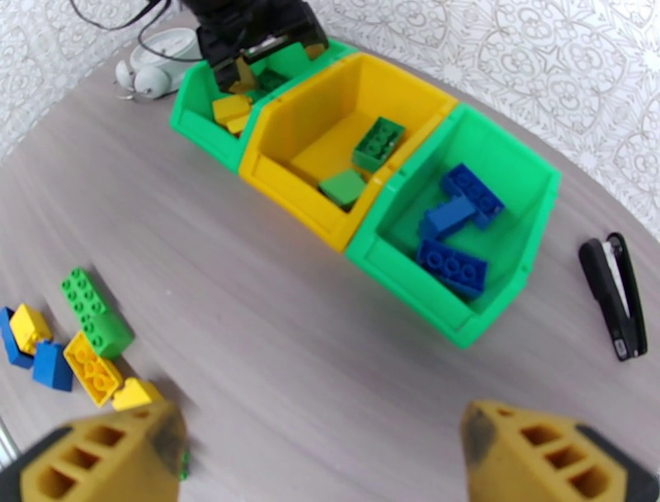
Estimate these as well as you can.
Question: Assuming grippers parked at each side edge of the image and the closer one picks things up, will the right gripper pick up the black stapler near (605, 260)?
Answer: yes

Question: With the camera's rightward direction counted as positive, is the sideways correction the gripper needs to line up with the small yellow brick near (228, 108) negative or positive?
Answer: negative

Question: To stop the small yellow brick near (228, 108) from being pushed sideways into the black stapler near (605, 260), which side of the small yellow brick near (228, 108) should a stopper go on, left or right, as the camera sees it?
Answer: right

